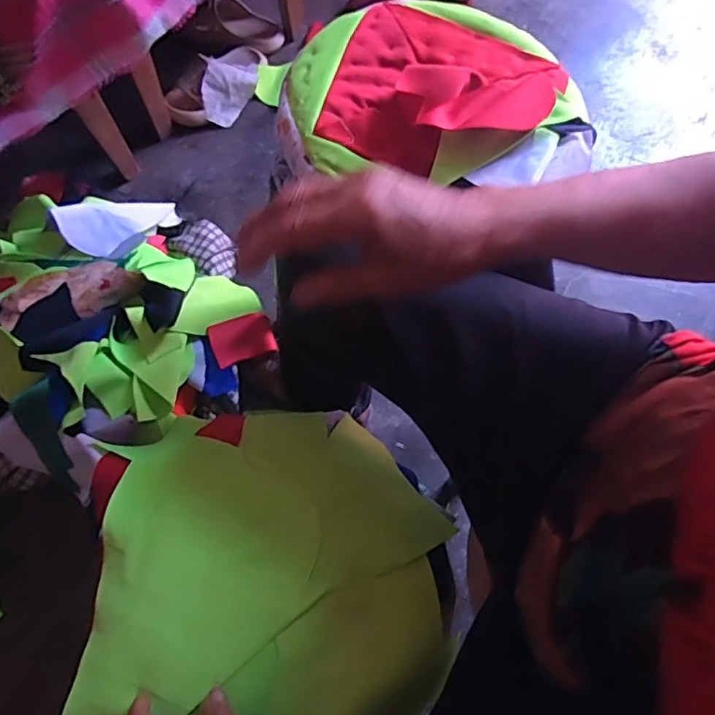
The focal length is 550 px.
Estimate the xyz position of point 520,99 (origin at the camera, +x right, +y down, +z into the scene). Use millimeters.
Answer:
(137, -216, 461)

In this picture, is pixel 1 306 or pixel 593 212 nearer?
pixel 593 212

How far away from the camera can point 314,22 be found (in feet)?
3.929

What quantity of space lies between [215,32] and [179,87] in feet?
0.561

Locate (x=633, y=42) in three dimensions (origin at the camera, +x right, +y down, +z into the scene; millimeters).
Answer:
(609, -696, 1209)

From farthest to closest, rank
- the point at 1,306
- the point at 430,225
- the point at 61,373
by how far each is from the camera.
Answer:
the point at 1,306 → the point at 61,373 → the point at 430,225

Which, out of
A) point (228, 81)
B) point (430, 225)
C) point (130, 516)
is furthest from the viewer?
point (228, 81)

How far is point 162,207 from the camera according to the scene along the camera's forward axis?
90.0cm

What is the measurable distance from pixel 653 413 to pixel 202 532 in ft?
1.219

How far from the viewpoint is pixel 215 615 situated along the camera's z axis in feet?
1.546

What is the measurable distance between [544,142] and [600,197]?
155 mm

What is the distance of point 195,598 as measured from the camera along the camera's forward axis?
18.65 inches

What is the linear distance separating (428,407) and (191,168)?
2.630ft

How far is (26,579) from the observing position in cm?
77.8

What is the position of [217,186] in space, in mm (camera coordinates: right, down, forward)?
(-258, -315, 1027)

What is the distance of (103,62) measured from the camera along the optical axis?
0.741 metres

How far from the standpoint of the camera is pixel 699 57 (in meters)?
1.184

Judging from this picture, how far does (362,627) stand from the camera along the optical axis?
0.480m

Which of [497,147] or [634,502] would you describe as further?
[497,147]

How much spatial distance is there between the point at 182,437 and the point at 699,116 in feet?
3.905

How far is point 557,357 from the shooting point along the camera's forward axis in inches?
16.51

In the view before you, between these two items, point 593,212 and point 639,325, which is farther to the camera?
point 639,325

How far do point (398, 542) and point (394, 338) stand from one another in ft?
0.656
